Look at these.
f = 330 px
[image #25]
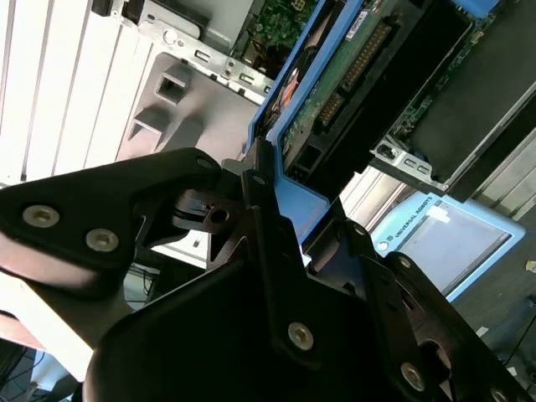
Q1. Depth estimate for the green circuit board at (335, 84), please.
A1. 12.7 cm

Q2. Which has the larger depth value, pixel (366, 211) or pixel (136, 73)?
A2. pixel (366, 211)

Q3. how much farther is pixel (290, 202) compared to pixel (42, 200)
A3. 6.4 cm

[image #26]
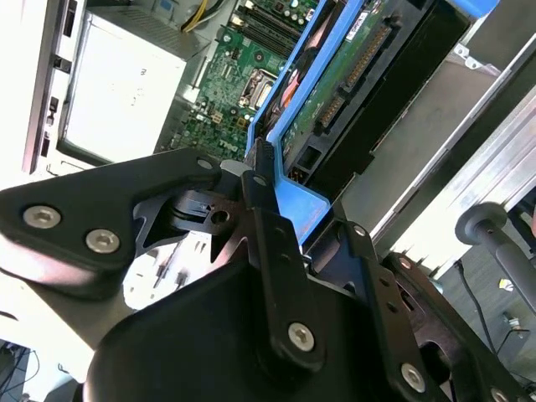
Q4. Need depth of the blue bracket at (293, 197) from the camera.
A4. 13.7 cm

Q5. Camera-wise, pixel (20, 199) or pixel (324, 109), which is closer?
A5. pixel (20, 199)

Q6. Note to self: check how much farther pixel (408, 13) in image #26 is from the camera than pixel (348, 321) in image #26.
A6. 2.5 cm

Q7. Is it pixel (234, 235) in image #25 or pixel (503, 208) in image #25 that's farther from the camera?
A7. pixel (503, 208) in image #25

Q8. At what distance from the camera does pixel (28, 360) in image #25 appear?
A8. 183.6 cm

